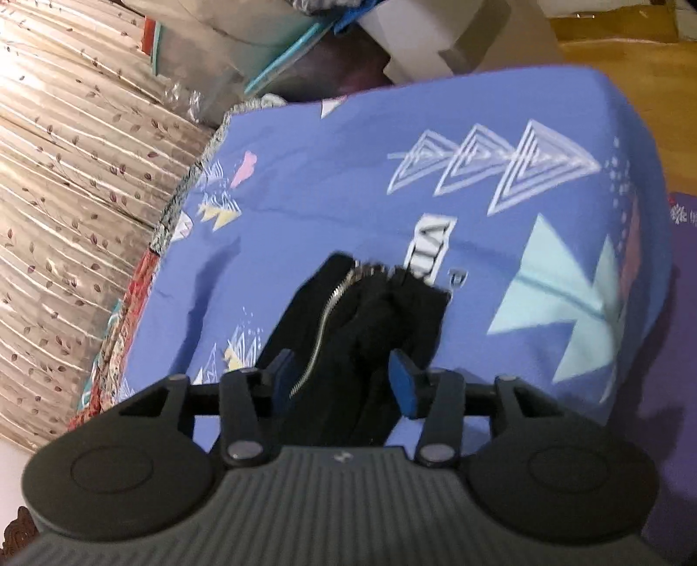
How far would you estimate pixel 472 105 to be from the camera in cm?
24.9

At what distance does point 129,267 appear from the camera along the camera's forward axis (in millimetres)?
1257

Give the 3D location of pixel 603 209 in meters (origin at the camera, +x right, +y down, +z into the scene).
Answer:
(0.150, -0.041, 0.138)

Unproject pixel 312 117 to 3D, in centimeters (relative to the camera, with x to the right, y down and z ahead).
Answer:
(-4.9, -28.7, 52.1)

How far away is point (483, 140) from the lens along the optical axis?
22.3 centimetres

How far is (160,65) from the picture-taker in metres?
0.909

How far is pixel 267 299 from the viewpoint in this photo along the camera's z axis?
1.264 ft

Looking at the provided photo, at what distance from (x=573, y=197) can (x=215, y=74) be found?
3.380 ft

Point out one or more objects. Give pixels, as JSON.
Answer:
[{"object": "silver metal zipper", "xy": [324, 319]}]

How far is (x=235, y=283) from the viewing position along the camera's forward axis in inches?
19.60

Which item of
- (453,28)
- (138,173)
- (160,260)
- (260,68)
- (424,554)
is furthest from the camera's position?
(138,173)

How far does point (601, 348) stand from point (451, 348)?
8.8 cm

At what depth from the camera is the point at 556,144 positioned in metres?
0.174

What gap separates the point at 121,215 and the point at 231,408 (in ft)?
4.876

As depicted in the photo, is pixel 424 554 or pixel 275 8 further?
pixel 275 8

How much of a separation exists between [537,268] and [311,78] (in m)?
0.537

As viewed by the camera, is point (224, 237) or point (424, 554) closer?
point (424, 554)

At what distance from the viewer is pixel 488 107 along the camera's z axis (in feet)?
0.766
